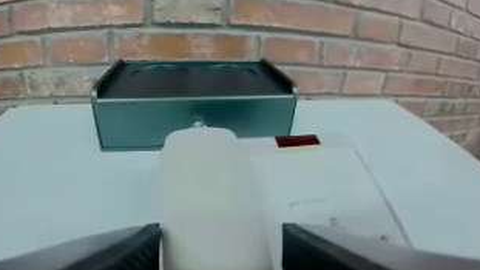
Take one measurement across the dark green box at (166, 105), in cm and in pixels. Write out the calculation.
Real span ≈ 23.9 cm
Edges: (91, 105), (295, 105)
Apparent span = 295 − 91 = 204 px
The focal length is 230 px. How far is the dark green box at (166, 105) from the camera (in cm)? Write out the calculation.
Distance = focal length × real span ÷ apparent span = 230 × 23.9 ÷ 204 = 26.9 cm
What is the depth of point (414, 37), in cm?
41.9
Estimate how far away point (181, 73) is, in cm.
34.1
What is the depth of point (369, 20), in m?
0.391
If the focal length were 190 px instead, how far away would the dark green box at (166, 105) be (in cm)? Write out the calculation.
Distance = focal length × real span ÷ apparent span = 190 × 23.9 ÷ 204 = 22.3 cm
